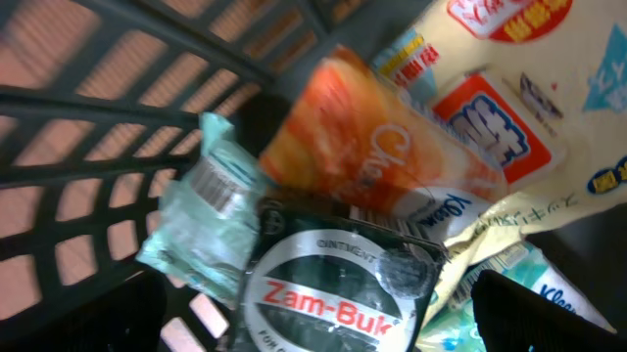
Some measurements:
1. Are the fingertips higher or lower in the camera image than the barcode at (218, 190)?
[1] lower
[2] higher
1
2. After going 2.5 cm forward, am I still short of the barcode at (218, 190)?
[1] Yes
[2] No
1
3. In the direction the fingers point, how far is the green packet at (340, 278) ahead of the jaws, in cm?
0.7 cm
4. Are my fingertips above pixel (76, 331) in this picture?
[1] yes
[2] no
1
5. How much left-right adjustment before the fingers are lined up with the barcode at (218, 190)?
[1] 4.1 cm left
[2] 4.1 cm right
1
